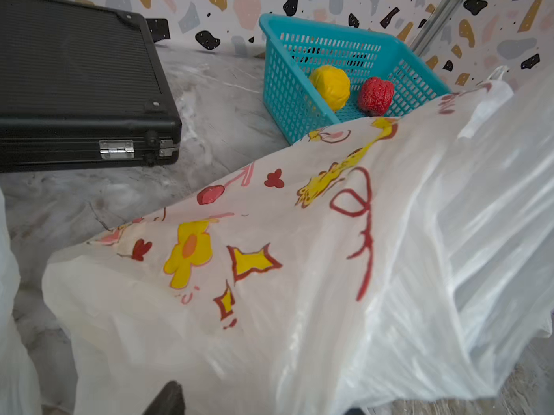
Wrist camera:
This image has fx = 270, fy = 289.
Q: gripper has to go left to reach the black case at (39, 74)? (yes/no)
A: Yes.
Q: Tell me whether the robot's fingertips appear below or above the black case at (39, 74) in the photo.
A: Below.
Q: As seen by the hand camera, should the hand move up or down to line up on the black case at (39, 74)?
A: Up.
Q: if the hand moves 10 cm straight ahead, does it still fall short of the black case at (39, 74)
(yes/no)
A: Yes.
